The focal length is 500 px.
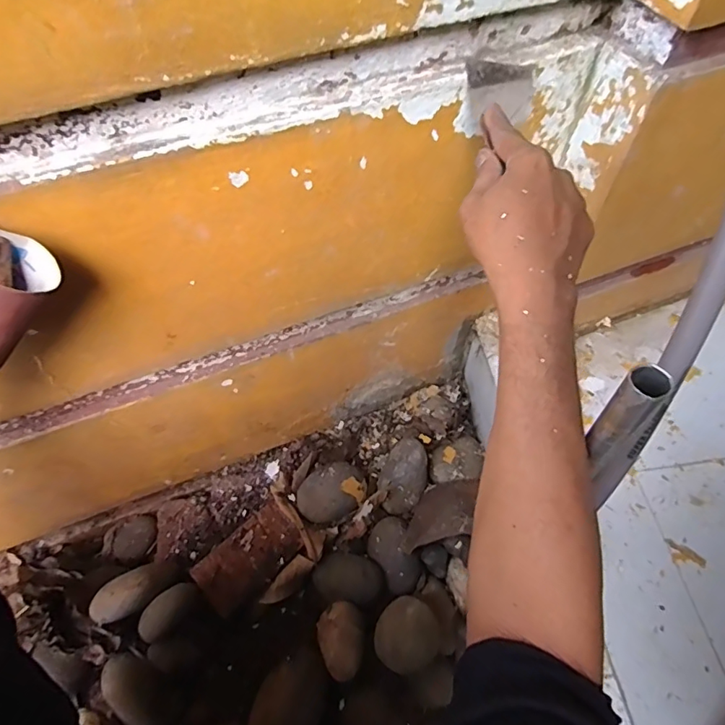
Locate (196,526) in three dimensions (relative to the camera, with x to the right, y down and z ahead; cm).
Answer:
(-26.0, 25.6, 78.7)

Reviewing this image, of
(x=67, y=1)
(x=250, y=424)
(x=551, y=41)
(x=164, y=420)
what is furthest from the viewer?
(x=250, y=424)

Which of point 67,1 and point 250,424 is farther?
point 250,424

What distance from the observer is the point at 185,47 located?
1.057ft

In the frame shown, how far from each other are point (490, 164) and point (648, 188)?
232 millimetres

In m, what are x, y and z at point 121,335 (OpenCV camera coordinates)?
(-0.243, -0.028, 0.504)

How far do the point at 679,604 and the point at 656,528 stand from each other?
80 mm

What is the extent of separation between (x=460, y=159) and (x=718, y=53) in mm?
226

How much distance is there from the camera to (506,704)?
0.27 metres

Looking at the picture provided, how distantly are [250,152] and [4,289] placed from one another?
0.666 feet

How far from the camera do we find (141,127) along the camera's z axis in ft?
1.21

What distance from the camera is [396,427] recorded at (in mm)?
847

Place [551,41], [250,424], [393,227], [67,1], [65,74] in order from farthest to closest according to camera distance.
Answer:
[250,424] → [393,227] → [551,41] → [65,74] → [67,1]

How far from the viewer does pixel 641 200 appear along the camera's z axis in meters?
0.52

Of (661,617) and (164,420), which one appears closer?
(661,617)

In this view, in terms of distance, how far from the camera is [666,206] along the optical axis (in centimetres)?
54.4

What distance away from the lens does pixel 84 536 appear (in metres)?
0.82

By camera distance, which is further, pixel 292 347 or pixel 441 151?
pixel 292 347

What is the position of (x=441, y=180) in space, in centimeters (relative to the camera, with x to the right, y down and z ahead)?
(8.1, -18.6, 50.2)

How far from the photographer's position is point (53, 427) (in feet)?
1.93

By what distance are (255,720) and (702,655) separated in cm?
51.2

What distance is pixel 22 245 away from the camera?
0.37m

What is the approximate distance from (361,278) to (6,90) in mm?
357
